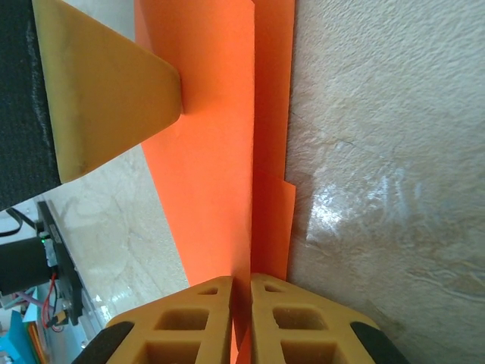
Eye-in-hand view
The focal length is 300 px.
In tool coordinates, the vertical delta from the gripper's pointing axis to the orange sheet near column 228, row 48 is 68 millimetres up.
The left-right offset of the orange sheet near column 228, row 48 with respect to the end effector is 4 millimetres left.
The along-axis distance from the fingertips to the orange sheet near column 228, row 48 works out to 21 millimetres.
